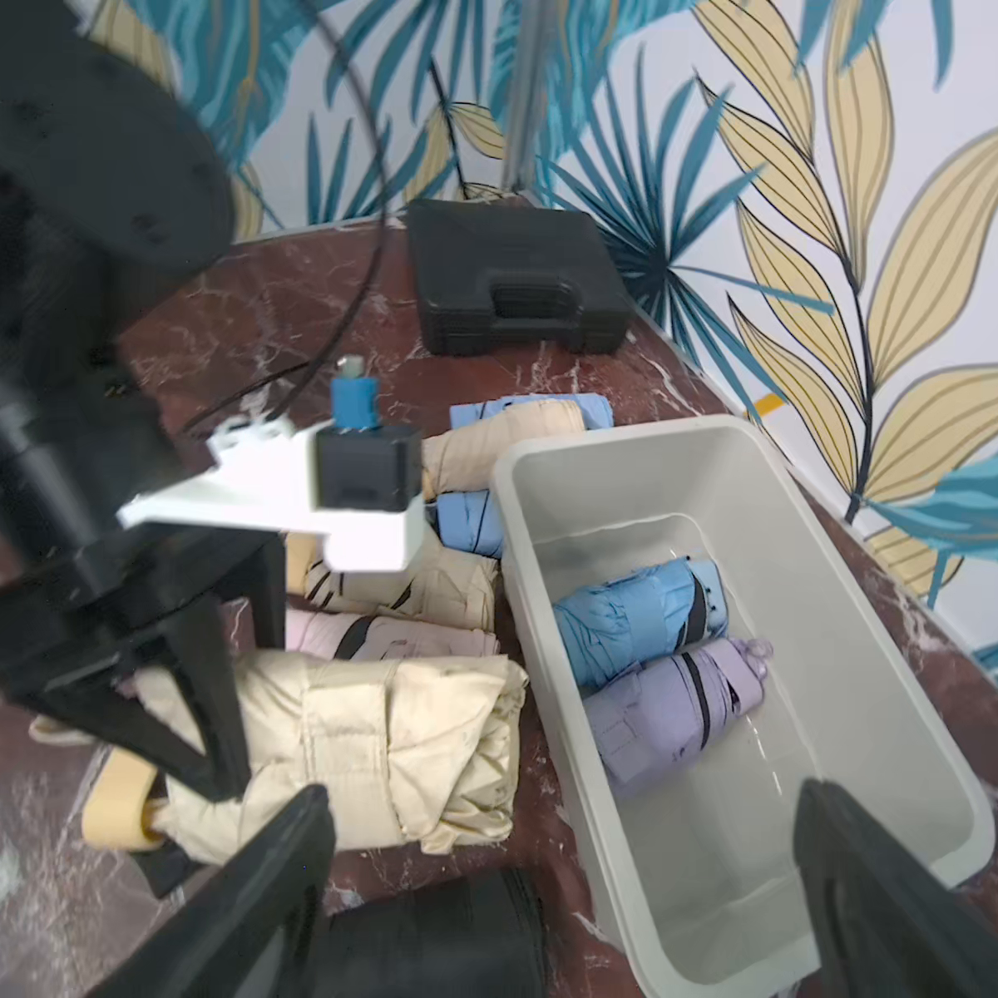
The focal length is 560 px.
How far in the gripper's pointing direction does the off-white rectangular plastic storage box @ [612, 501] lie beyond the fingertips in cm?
33.3

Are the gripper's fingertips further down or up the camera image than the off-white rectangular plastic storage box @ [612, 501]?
down

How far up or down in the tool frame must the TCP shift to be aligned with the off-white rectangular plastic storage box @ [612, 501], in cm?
down: 11.7

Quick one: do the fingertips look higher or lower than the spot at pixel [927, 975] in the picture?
higher

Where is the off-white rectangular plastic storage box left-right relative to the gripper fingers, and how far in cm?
right: 3.2

